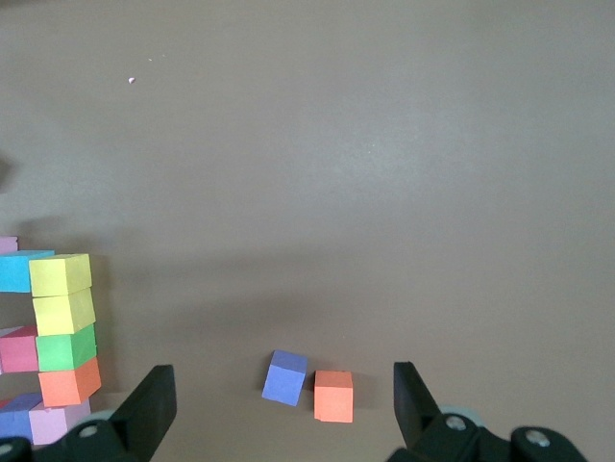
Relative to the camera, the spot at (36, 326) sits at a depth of 64.1 cm.
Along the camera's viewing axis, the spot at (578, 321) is 62.8 cm out.
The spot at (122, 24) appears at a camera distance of 60.7 cm.
